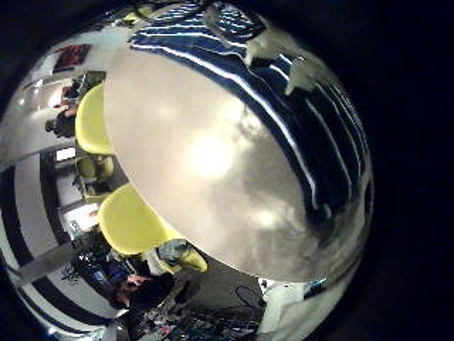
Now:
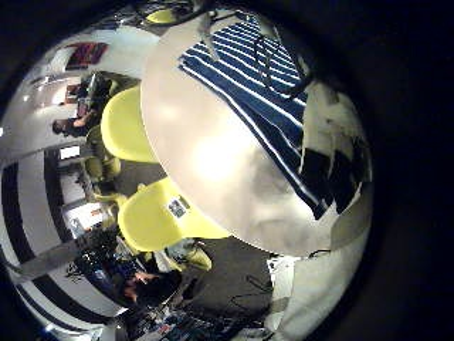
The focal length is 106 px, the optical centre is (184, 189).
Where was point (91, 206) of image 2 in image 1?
[88, 208]
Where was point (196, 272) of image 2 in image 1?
[189, 274]
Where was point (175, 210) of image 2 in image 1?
hidden
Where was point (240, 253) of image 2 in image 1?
hidden
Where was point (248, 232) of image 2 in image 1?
[220, 246]
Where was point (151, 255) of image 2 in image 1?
[146, 255]
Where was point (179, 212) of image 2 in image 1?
hidden
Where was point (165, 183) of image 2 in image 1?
hidden
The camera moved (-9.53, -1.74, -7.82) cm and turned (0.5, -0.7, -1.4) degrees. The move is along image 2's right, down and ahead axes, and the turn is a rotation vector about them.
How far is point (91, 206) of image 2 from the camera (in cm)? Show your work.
Match in image 1: (88, 208)
Lens distortion: too large to triangulate
Estimated depth: about 593.9 cm
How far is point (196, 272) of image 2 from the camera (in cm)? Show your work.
Match in image 1: (189, 274)
Lens distortion: too large to triangulate
Estimated depth: about 137.5 cm
